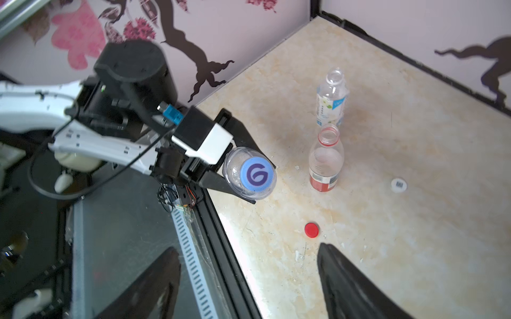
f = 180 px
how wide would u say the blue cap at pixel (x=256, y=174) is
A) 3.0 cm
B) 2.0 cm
A

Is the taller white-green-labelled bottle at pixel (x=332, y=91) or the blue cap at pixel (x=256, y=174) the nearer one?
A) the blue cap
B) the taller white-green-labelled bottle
A

